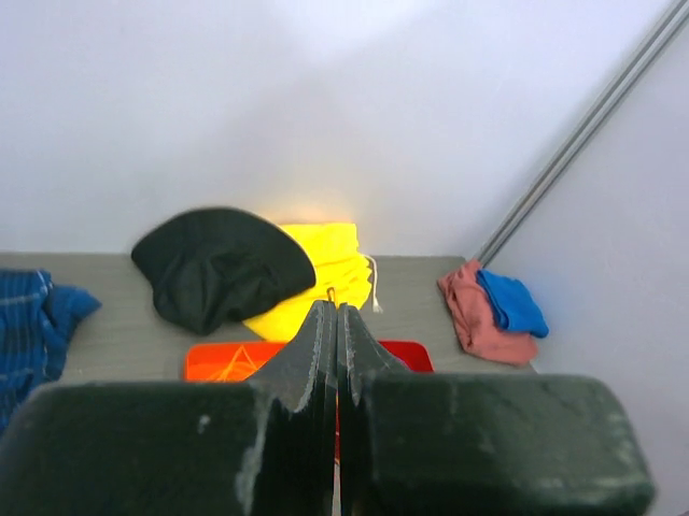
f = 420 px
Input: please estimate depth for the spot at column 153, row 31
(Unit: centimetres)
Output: That's 50.1 centimetres.
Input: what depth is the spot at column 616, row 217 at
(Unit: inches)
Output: Estimated at 30.7 inches.
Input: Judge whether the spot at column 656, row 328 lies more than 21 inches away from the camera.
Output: yes
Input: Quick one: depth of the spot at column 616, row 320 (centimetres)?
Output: It's roughly 77.3 centimetres from the lens.
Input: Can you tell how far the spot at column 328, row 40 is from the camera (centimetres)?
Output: It's 57.0 centimetres away.
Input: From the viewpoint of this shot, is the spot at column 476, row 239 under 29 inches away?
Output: no
